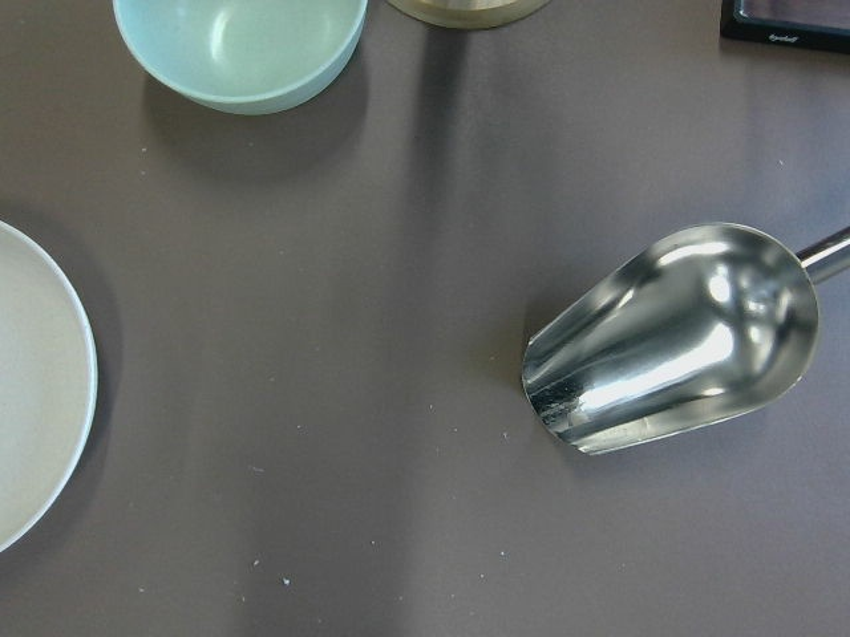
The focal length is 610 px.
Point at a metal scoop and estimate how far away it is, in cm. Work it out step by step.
Location: (697, 332)
Edge pixels: (522, 376), (814, 293)
Span in pixels = sqrt((814 - 522)**2 + (376 - 293)**2) = 304 px
Actual span ~ 14.9 cm
Distance from the camera = focal length * actual span / span in pixels = 610 * 14.9 / 304 = 29.9 cm
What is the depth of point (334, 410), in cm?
34.3
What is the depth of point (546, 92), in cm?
36.2
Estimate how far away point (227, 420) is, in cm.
34.4
